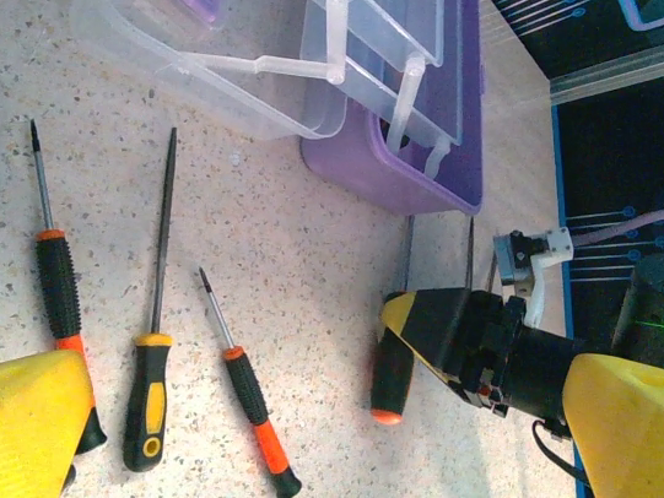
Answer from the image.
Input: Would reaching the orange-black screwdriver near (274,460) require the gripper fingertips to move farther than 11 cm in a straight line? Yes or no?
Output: Yes.
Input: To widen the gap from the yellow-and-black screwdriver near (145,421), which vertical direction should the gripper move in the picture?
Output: Up.
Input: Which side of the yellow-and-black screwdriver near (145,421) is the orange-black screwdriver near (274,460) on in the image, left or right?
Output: Right.
